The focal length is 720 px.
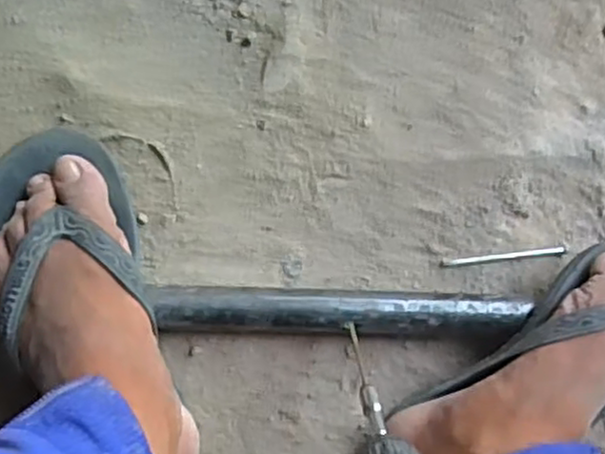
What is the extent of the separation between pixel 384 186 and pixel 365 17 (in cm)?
12.8

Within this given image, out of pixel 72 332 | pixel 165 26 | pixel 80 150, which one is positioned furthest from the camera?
pixel 165 26

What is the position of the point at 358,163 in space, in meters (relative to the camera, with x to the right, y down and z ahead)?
(0.042, -0.047, 0.538)

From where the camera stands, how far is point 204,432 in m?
0.52

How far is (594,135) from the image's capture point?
572 mm

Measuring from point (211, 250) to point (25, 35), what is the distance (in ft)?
0.66

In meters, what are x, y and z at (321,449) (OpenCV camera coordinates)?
(0.014, 0.166, 0.544)

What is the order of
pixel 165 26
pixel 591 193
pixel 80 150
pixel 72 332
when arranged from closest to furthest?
pixel 72 332, pixel 80 150, pixel 165 26, pixel 591 193

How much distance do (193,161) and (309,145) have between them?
8.6cm

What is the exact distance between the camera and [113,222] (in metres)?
0.45

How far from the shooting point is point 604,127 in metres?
0.57

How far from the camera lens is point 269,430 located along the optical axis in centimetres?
53.1

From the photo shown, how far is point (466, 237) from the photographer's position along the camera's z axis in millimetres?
556

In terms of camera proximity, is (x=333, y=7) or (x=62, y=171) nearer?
(x=62, y=171)

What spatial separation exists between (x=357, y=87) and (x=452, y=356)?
21.3cm

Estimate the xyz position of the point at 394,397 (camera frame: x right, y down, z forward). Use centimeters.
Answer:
(6.8, 12.5, 53.8)

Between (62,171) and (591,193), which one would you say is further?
(591,193)

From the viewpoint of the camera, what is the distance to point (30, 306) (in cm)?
42.4

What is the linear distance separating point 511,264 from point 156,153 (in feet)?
0.93

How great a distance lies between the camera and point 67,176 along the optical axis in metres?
0.44

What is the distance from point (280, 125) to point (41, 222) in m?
0.19

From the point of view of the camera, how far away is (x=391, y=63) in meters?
0.54

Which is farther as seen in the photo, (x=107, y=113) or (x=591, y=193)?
(x=591, y=193)
